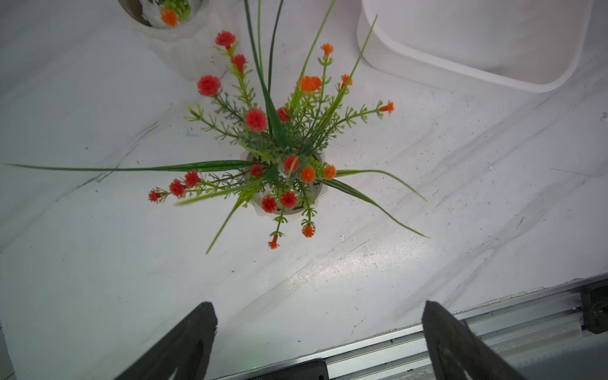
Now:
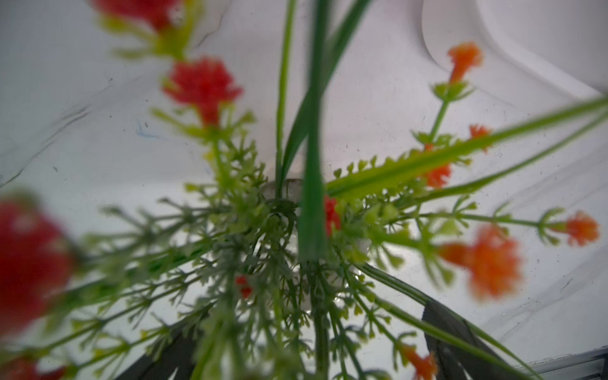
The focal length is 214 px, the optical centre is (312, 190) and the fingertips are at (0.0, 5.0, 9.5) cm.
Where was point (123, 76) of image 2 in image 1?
[178, 100]
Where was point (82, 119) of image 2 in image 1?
[154, 129]
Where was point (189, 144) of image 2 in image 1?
[217, 138]
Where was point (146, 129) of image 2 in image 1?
[191, 132]
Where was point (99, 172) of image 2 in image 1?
[164, 161]
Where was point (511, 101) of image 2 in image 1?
[433, 85]
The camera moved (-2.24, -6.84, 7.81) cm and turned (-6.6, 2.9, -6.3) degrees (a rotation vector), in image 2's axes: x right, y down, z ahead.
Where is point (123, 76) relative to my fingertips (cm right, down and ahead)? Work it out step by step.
Match in image 1: (178, 100)
Lens distortion: small
With the camera's turn undone = (178, 100) rotated by (6.6, -2.9, 6.3) degrees = (167, 49)
Parallax in x = 167 - 123 = 44 px
Pixels from centre = 167 - 312 = -145 px
Depth = (focal length * move right - pixels from centre * move ahead) / parallax = (214 * (-2.24) - (-145) * 7.81) / 44 = (-479.36 - (-1132.45)) / 44 = 653.09 / 44 = 14.8 cm
Right of the camera ≈ -13.2 cm
Down from the camera ≈ -7.4 cm
Offset = (right, down, depth) - fingertips = (-13.2, -7.4, 14.8) - (0.0, 5.0, 9.5) = (-13.2, -12.4, 5.3) cm
Between the fingers? no
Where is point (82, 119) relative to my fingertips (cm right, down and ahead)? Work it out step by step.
Match in image 1: (154, 129)
Lens distortion: small
With the camera's turn undone = (154, 129) rotated by (6.6, -2.9, 6.3) degrees = (138, 79)
Parallax in x = 138 - 82 = 56 px
Pixels from centre = 138 - 312 = -174 px
Depth = (focal length * move right - pixels from centre * move ahead) / parallax = (214 * (-2.24) - (-174) * 7.81) / 56 = (-479.36 - (-1358.94)) / 56 = 879.58 / 56 = 15.7 cm
Right of the camera ≈ -17.1 cm
Down from the camera ≈ -4.9 cm
Offset = (right, down, depth) - fingertips = (-17.1, -4.9, 15.7) - (0.0, 5.0, 9.5) = (-17.1, -9.9, 6.2) cm
Between the fingers? no
